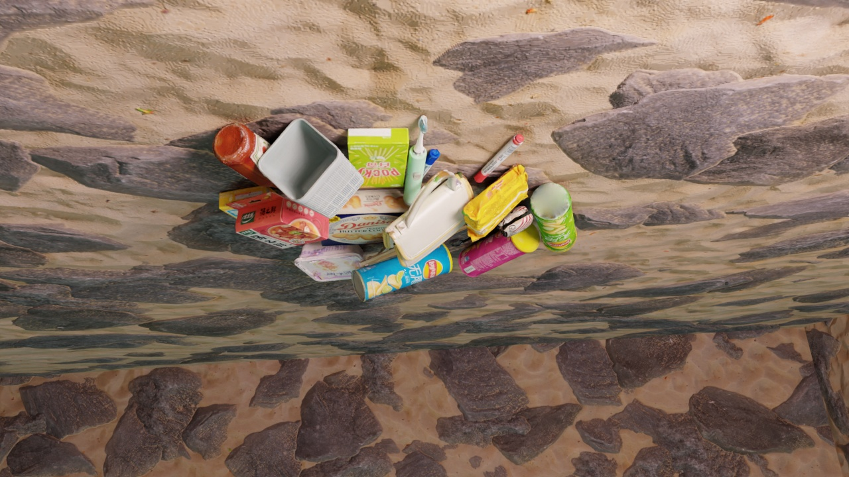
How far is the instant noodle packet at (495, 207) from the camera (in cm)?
100.6
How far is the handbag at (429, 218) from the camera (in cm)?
98.9
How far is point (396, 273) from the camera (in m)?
1.264
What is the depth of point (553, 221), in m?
1.105
